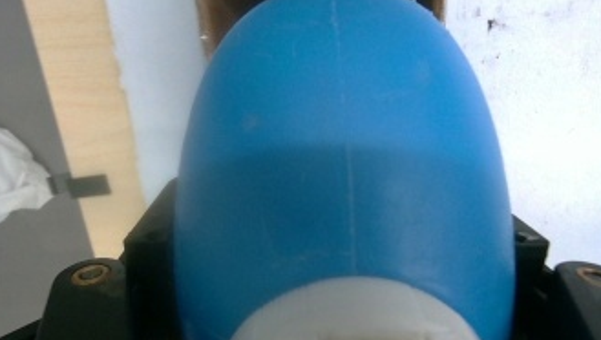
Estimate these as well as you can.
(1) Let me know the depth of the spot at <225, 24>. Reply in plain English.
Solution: From the lens, the spot at <225, 24> is about 19.7cm away.
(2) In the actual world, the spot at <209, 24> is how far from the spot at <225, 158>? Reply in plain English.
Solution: The real-world distance between the spot at <209, 24> and the spot at <225, 158> is approximately 11.9cm.
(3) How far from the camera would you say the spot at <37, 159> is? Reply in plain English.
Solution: From the viewpoint of this photo, the spot at <37, 159> is 108.0cm away.
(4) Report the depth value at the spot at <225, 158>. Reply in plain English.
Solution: The spot at <225, 158> appears at a camera distance of 7.0cm.
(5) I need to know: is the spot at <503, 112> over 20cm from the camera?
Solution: Yes.
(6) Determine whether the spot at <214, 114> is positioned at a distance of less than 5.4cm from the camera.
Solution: No.
